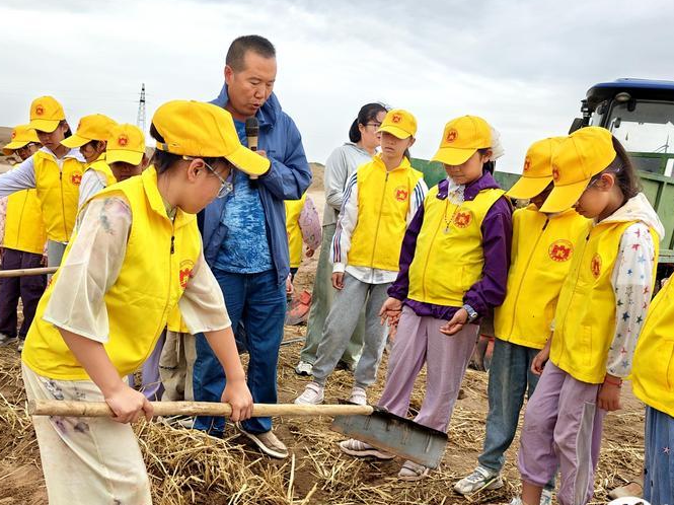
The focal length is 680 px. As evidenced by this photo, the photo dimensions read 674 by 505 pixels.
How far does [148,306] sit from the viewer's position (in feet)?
6.95

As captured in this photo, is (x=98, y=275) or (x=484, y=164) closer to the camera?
(x=98, y=275)

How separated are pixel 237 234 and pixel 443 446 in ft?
4.95

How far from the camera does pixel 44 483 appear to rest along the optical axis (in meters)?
3.36

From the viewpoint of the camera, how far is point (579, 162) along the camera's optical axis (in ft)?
9.32

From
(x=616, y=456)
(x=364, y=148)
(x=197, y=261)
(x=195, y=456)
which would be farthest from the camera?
(x=364, y=148)

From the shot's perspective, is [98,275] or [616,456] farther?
[616,456]

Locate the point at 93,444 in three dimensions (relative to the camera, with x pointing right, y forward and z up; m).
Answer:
(-0.72, 2.03, -0.57)

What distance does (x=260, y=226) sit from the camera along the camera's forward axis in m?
3.68

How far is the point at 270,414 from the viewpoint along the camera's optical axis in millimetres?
2559

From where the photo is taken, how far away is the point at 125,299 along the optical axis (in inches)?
81.1

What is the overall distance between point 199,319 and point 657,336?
1.58 metres

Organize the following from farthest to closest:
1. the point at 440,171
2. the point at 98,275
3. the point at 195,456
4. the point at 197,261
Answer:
the point at 440,171
the point at 195,456
the point at 197,261
the point at 98,275

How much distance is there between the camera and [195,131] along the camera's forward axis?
2118mm

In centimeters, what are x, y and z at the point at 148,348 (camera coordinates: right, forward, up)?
(-61, 220, -31)

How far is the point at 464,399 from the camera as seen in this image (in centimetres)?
543

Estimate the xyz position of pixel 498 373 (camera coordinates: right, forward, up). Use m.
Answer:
(0.83, 3.49, -0.63)

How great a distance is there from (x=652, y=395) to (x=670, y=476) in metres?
0.27

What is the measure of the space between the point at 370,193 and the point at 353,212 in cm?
18

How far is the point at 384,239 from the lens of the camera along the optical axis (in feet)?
15.2

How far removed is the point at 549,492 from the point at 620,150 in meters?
1.66

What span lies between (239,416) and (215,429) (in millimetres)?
1487

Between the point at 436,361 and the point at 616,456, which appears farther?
the point at 616,456
